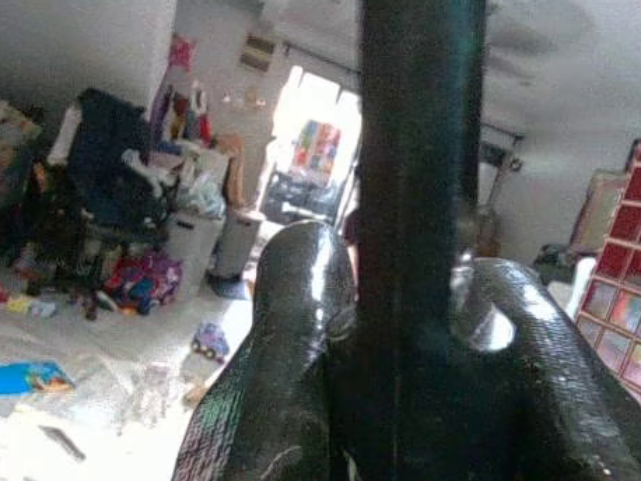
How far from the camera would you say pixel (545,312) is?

0.068 m.

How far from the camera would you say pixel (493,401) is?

0.058 m.

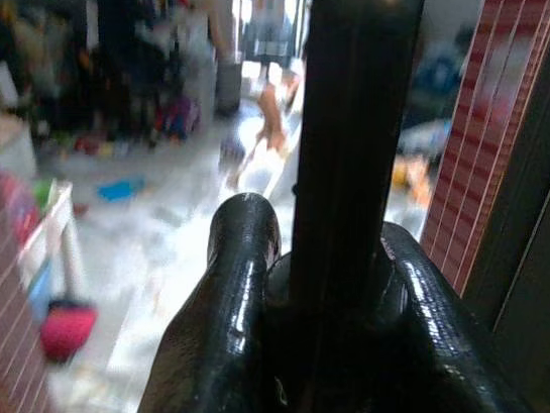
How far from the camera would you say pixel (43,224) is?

1.026 m.

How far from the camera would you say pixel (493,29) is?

0.756 m.

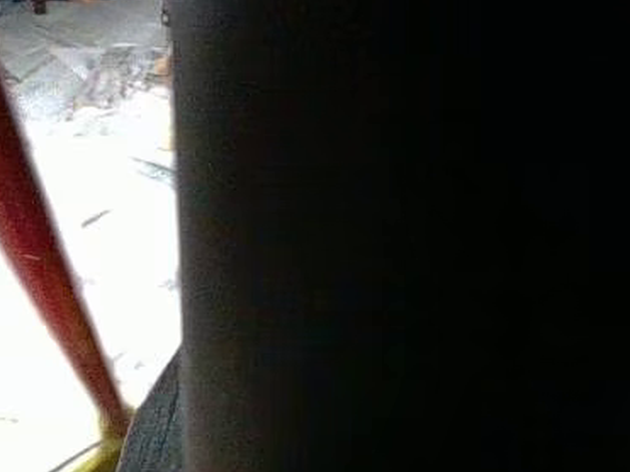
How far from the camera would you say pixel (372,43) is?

0.053 m.

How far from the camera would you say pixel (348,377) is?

0.061 m.

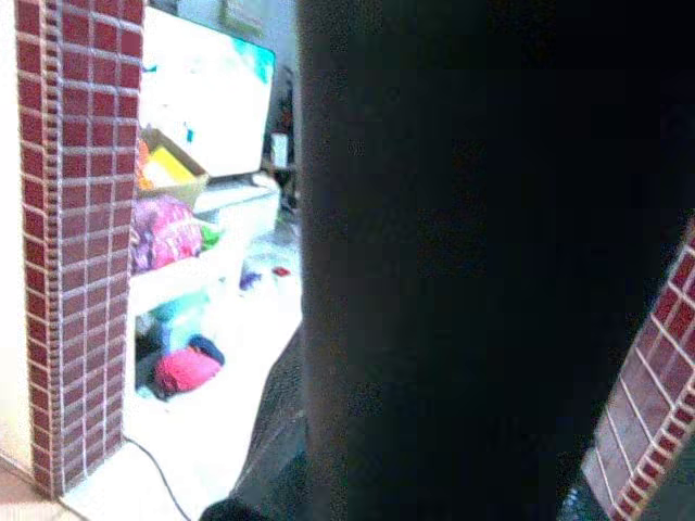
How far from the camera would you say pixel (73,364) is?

0.816 m.

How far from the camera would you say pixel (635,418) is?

0.563 m.

